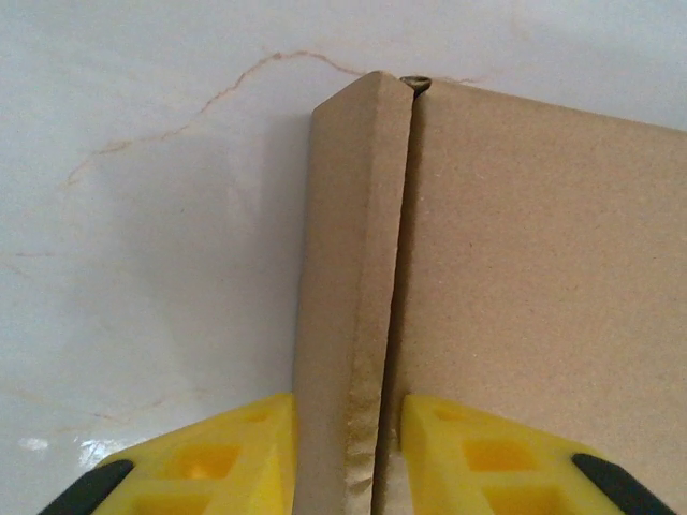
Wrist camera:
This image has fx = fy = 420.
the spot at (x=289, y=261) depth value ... 12.8 centimeters
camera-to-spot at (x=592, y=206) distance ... 9.9 centimeters
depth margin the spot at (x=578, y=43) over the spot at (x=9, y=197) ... 5.3 centimeters
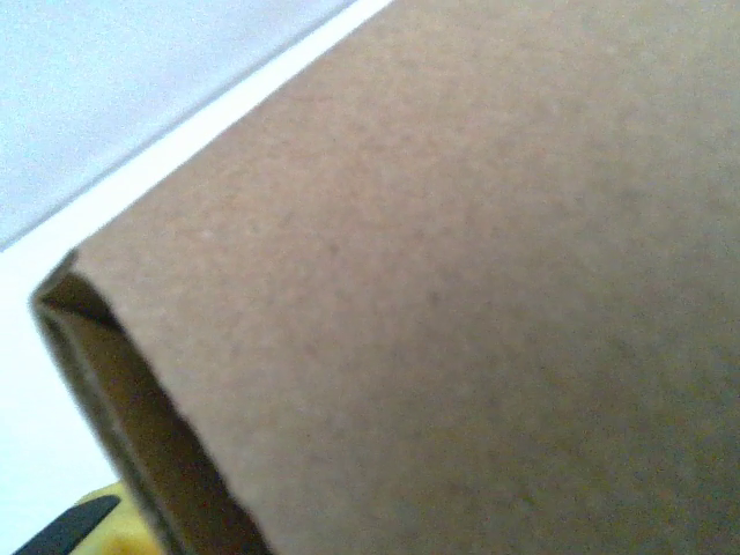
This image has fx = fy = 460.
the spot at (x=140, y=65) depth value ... 33.5 centimeters
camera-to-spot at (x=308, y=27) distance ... 38.5 centimeters
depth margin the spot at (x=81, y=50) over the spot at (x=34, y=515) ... 9.7 centimeters
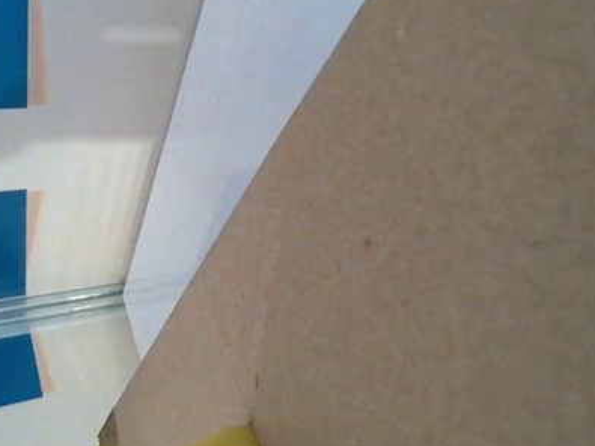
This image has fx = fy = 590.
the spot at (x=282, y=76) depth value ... 38.6 centimeters
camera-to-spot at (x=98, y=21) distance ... 49.5 centimeters
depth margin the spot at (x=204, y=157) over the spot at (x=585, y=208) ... 47.1 centimeters
